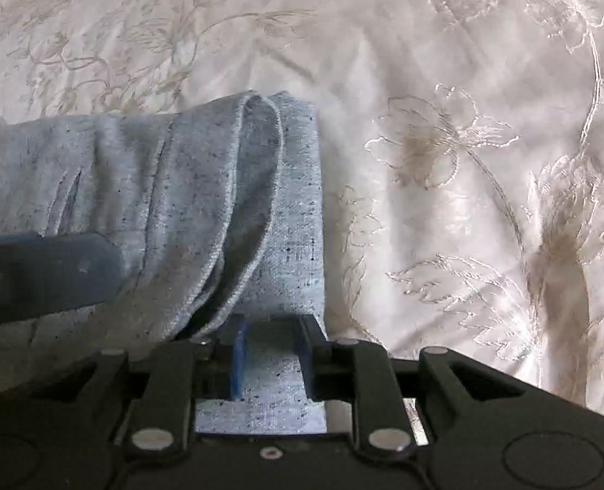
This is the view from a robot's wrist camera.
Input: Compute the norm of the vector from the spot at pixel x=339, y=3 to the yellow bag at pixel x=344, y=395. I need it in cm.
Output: Not visible
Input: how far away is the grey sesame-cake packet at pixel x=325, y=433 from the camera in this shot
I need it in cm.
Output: No grey sesame-cake packet in view
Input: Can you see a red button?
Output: No
Input: Any idea how far the spot at pixel x=558, y=366 is from the bed at pixel x=451, y=33 (cm)?
Output: 23.6
